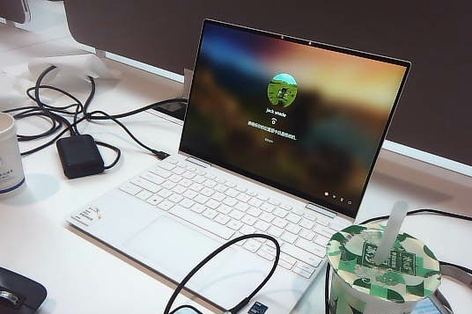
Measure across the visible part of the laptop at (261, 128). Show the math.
Physical span ≈ 33.5 cm
Edge pixels: (175, 281), (311, 41)
Span in the image = sqrt((311 - 175)^2 + (281 - 41)^2) = 276 px
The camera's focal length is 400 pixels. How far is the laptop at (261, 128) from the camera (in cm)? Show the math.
Distance = focal length * physical span / span in the image = 400 * 33.5 / 276 = 48.6 cm
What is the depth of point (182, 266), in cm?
43.4
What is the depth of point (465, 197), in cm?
58.1
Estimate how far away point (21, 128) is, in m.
0.68
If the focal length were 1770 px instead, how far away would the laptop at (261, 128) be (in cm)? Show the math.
Distance = focal length * physical span / span in the image = 1770 * 33.5 / 276 = 214.8 cm
